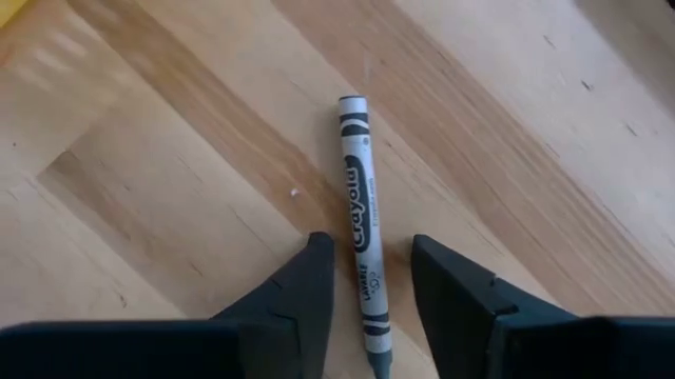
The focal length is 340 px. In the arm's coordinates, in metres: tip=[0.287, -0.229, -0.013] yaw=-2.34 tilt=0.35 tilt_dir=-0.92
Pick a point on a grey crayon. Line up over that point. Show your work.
Grey crayon: pixel (360, 210)
Where the gripper would land: (377, 248)
Error right in the image ≈ -0.007 m
Error up in the image ≈ 0.013 m
Image right, in the arm's axes = (cos(yaw), sin(yaw)) = (cos(-2.34), sin(-2.34)) = (-0.696, -0.718)
Image up, in the arm's axes = (-sin(yaw), cos(yaw)) = (0.718, -0.696)
Move = error right * image right + error up * image up = -0.007 * (-0.696, -0.718) + 0.013 * (0.718, -0.696) = (0.014, -0.004) m
Goal = tip + move = (0.287, -0.229) + (0.014, -0.004) = (0.301, -0.233) m
Distance to move = sqrt(0.014^2 + (-0.004)^2) = 0.015 m
Lined up already (within 0.02 m)? 0.015 < 0.02, so yes
